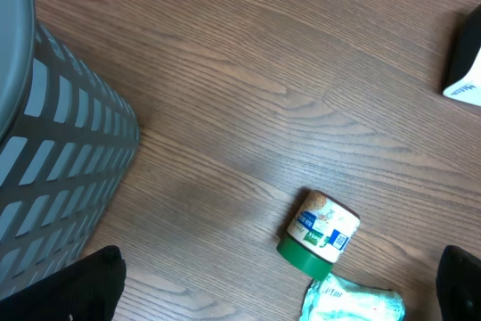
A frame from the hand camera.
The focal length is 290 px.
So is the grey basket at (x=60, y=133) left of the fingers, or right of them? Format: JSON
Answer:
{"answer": "left"}
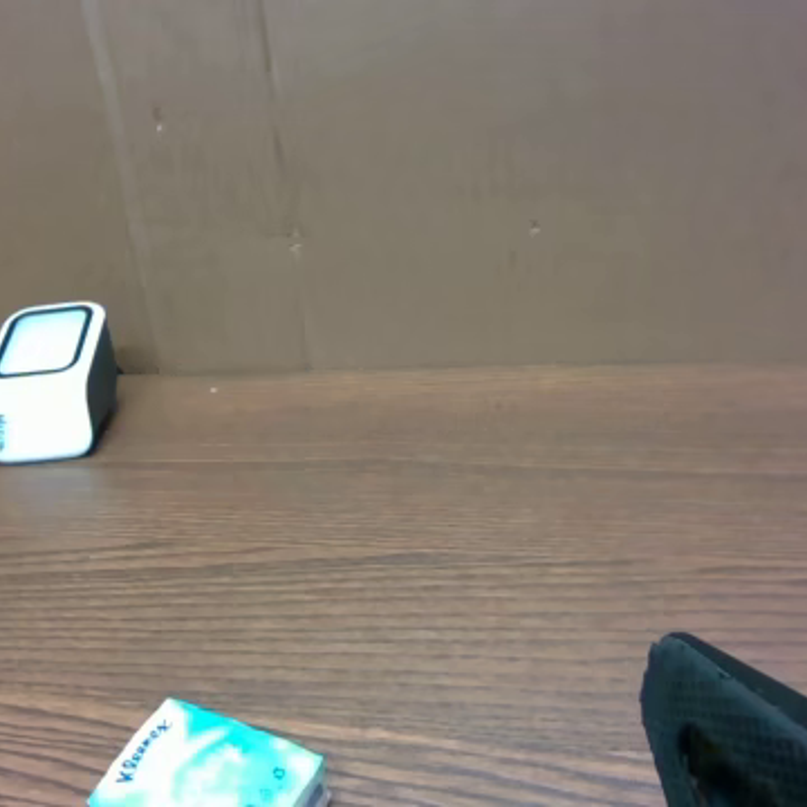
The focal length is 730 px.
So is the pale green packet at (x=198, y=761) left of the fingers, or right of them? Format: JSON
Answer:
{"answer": "left"}
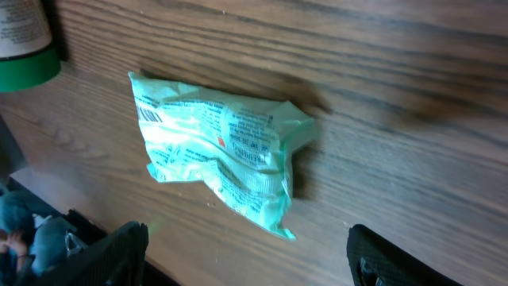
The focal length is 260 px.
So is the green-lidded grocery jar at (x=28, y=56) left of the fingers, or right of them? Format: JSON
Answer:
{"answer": "left"}
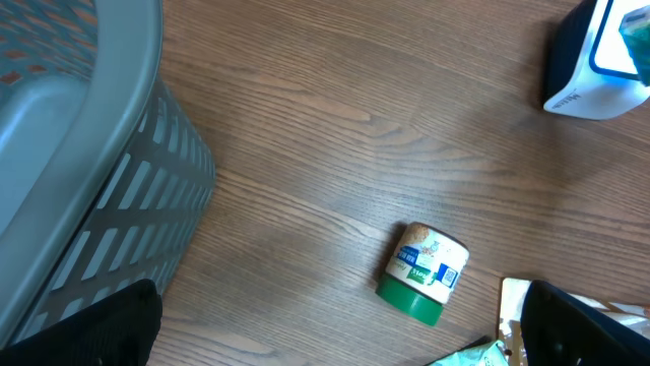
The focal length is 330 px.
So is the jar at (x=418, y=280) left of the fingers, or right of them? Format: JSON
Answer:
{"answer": "right"}
